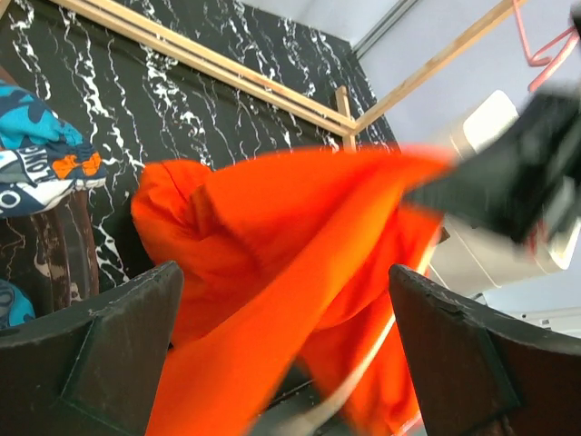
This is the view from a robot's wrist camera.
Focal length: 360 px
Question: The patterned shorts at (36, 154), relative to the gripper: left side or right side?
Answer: It's left for the patterned shorts at (36, 154).

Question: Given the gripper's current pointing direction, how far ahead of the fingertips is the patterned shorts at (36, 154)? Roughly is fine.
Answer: 4in more.

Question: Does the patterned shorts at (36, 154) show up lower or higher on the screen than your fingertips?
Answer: The patterned shorts at (36, 154) is higher in the photo.

